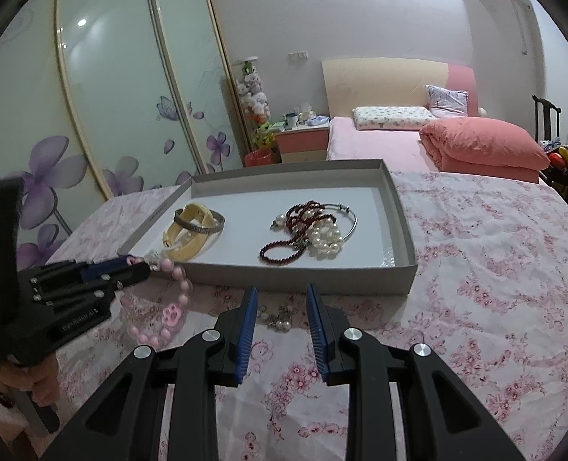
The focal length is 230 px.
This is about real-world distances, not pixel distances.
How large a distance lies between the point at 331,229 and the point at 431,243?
0.106 m

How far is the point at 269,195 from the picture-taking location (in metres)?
0.331

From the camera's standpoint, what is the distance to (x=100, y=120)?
0.755 m

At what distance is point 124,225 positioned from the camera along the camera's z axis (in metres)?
0.376

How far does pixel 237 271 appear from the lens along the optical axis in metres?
0.182

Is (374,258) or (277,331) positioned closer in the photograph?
(277,331)

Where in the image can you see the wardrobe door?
[80, 22]

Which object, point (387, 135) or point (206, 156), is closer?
point (387, 135)

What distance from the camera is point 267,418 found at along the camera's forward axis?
10.9 centimetres

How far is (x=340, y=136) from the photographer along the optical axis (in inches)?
56.50

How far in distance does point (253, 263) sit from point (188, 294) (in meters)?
0.073

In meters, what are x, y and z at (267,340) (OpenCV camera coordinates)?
(-0.012, 0.082, 0.158)

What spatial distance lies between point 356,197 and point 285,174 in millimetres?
113

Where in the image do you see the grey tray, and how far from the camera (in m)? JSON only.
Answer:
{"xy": [405, 234], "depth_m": 0.181}

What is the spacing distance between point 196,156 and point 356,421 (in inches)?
67.63

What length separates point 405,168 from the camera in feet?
3.170

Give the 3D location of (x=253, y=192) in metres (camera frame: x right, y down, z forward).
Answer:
(-0.047, -0.059, 0.351)

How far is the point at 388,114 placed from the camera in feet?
4.698

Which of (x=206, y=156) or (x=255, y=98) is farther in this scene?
(x=255, y=98)
